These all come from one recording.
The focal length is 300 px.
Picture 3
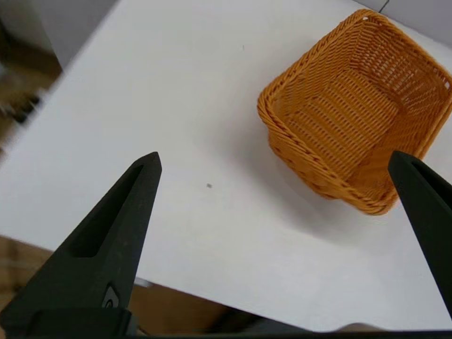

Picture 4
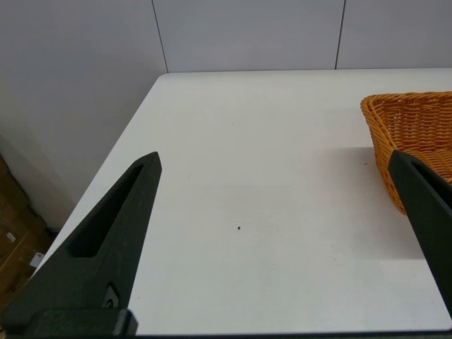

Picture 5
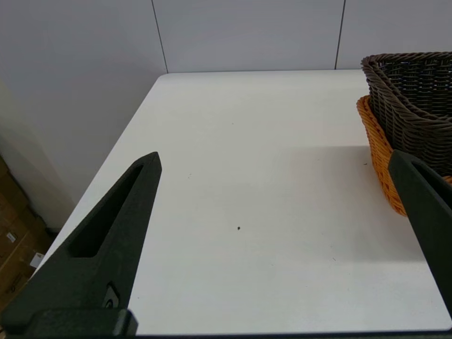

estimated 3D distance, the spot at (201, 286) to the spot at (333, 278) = 5 in
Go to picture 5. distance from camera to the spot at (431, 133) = 10 in
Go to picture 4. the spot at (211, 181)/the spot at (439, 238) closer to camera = The spot at (439, 238)
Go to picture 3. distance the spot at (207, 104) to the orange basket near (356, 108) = 9 in
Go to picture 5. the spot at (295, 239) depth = 14 in
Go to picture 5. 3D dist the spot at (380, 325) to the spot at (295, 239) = 5 in
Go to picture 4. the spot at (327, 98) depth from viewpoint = 23 in
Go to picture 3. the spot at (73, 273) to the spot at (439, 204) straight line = 4 in
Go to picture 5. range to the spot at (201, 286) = 12 in
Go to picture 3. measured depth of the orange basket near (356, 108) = 18 in
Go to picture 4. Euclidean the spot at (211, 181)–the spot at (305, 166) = 5 in
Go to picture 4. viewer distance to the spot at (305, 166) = 17 in
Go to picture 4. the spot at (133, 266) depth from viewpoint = 4 in
